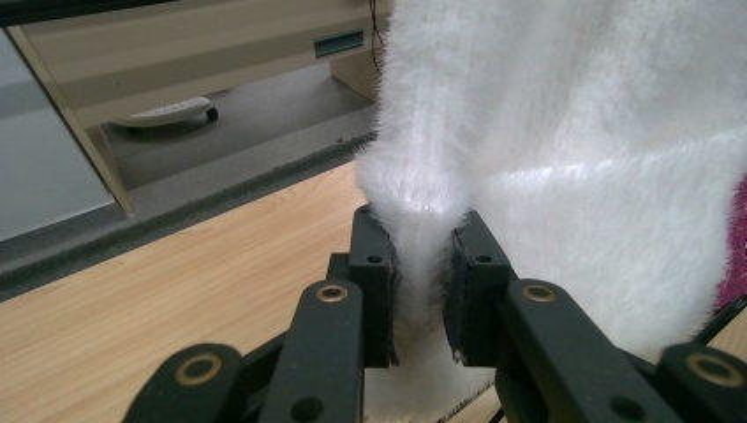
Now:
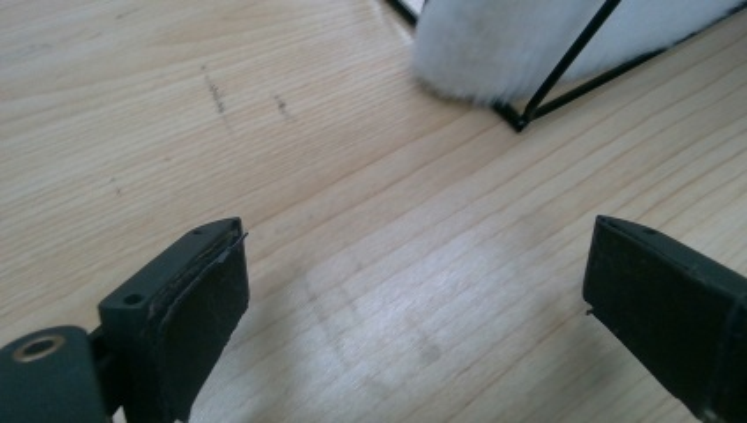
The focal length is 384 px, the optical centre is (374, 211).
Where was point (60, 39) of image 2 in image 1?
out of view
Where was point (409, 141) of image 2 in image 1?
out of view
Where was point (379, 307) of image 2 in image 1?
out of view
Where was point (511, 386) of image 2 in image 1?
out of view
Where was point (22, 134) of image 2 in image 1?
out of view
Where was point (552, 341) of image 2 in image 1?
out of view
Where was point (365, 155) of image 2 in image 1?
out of view
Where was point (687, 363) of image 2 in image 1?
on the gripper
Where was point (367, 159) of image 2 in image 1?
out of view
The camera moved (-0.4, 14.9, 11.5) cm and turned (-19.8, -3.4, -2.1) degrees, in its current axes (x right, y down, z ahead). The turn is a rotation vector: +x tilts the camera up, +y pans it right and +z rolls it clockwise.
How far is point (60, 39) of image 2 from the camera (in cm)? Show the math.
In image 1: out of view, so can't triangulate
Estimated depth: about 17.0 cm
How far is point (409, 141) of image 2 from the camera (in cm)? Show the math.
In image 1: out of view, so can't triangulate
Estimated depth: about 13.7 cm
